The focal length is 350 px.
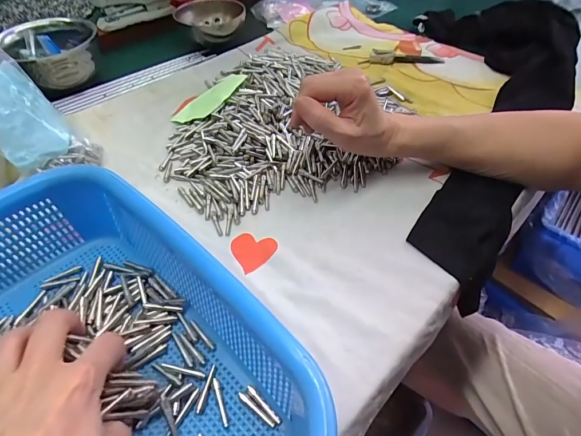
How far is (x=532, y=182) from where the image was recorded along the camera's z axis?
32.2 centimetres

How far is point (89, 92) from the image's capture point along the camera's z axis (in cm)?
47.0

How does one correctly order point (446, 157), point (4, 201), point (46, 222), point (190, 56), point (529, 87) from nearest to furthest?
point (4, 201) < point (46, 222) < point (446, 157) < point (529, 87) < point (190, 56)

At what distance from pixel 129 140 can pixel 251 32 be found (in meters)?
0.296

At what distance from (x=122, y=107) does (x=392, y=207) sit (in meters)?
0.347

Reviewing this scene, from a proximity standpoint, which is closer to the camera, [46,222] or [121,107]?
[46,222]

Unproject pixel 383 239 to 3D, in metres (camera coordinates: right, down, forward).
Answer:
(0.083, 0.019, 0.310)

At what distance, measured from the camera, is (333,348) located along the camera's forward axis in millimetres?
250

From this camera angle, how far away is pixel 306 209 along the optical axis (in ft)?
1.099

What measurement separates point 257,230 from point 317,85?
135 mm

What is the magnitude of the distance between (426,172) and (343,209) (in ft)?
0.326

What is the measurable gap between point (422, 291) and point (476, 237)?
0.231 ft

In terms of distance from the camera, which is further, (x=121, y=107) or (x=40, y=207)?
(x=121, y=107)

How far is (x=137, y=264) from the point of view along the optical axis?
0.983ft

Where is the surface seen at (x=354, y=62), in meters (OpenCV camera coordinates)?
(0.094, -0.227, 0.503)

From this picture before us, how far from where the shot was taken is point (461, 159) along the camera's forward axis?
0.326 meters

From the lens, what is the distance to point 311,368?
174 mm

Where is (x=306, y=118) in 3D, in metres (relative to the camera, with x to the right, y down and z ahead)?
(0.014, -0.083, 0.288)

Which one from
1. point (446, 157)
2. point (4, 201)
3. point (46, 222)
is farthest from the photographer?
point (446, 157)

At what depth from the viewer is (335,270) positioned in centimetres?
29.1

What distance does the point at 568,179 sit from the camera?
1.026 ft

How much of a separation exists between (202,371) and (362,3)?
669 mm

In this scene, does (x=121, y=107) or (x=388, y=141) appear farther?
(x=121, y=107)
